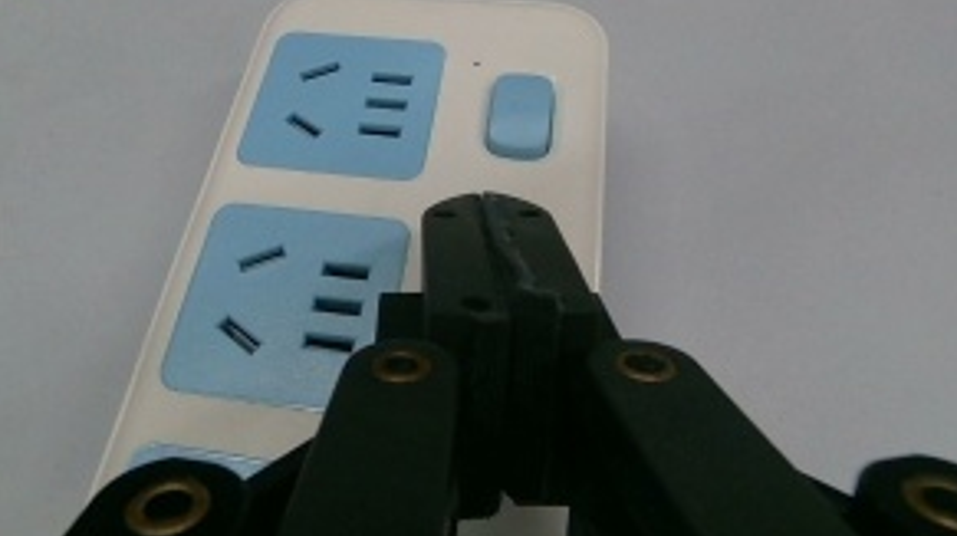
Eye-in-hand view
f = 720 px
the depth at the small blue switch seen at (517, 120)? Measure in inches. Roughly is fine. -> approximately 5 in
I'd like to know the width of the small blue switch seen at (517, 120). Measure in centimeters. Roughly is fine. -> approximately 1 cm
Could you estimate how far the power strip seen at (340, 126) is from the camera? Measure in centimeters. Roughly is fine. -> approximately 13 cm
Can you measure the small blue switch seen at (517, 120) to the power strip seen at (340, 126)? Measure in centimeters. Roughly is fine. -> approximately 3 cm
